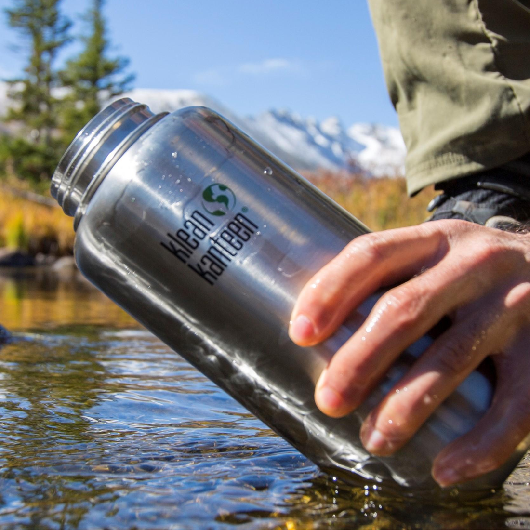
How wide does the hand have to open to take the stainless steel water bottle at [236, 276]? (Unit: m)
Probably around 0.093 m.

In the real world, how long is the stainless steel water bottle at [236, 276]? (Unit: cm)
That's around 22.6 cm.

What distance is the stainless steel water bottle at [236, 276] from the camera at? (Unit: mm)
402 mm.

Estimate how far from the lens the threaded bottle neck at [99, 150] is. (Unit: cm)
The threaded bottle neck at [99, 150] sits about 43.4 cm away.

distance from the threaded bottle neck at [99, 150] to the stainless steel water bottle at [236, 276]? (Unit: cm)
It comes to 9.2 cm.

